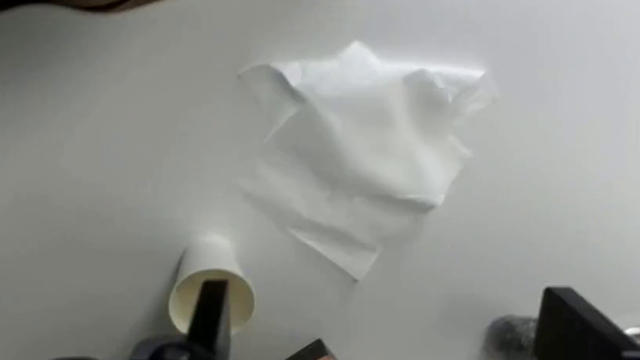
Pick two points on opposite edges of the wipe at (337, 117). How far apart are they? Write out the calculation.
Physical span ≈ 26.1 cm
Endpoints: (261, 64), (445, 193)
Span in the image = sqrt((445 - 261)^2 + (193 - 64)^2) = 225 px
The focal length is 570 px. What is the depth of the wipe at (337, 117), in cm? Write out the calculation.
Distance = focal length * physical span / span in the image = 570 * 26.1 / 225 = 66.1 cm
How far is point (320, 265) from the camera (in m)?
0.706
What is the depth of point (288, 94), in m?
0.611
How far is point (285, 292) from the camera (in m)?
0.714
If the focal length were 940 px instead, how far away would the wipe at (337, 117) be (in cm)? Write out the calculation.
Distance = focal length * physical span / span in the image = 940 * 26.1 / 225 = 109.0 cm
